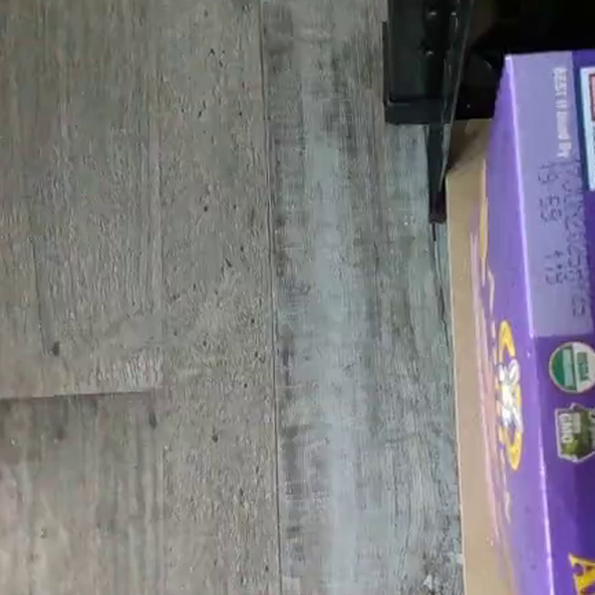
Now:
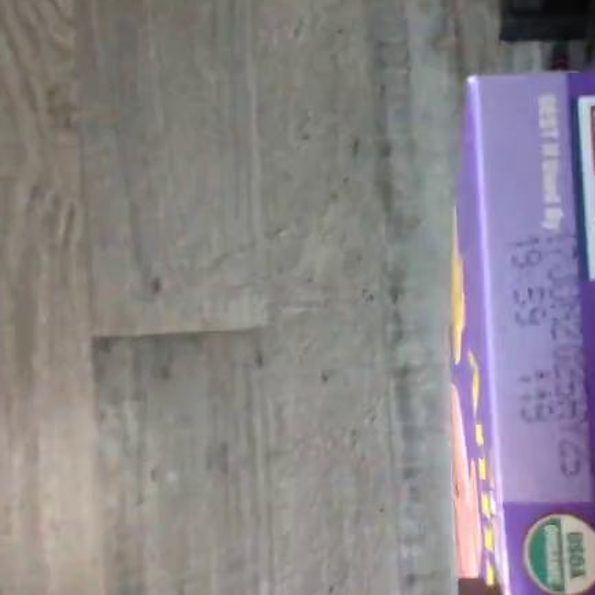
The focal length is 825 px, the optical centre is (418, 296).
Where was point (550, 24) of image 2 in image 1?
[428, 107]
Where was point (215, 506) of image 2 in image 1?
[103, 564]
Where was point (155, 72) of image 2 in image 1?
[66, 149]
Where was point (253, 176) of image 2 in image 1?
[153, 245]
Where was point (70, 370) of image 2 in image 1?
out of view
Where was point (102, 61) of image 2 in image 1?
[16, 139]
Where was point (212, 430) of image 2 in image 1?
[103, 489]
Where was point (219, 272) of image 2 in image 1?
[117, 335]
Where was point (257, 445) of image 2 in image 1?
[147, 504]
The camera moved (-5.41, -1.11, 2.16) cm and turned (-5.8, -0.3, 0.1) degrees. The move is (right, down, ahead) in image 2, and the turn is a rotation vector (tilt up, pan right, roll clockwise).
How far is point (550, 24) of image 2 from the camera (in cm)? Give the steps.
Match in image 1: (428, 107)
Lens distortion: small
Without the rotation = (428, 107) rotated by (5.8, 0.3, -0.1) degrees = (432, 17)
Parallax in x = 432 − 550 = -118 px
Pixels from centre = 432 − 418 = 14 px
Depth = (focal length × move right − pixels from centre × move ahead) ÷ parallax = (825 × (-5.41) − 14 × 2.16) ÷ (-118) = (-4463.25 − 30.24) ÷ (-118) = -4493.49 ÷ (-118) = 38.1 cm
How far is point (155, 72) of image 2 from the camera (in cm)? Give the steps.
Match in image 1: (66, 149)
Lens distortion: small
Without the rotation = (66, 149) rotated by (5.8, 0.3, -0.1) degrees = (63, 62)
Parallax in x = 63 − 155 = -92 px
Pixels from centre = 63 − 418 = -355 px
Depth = (focal length × move right − pixels from centre × move ahead) ÷ parallax = (825 × (-5.41) − (-355) × 2.16) ÷ (-92) = (-4463.25 − (-766.8)) ÷ (-92) = -3696.45 ÷ (-92) = 40.2 cm
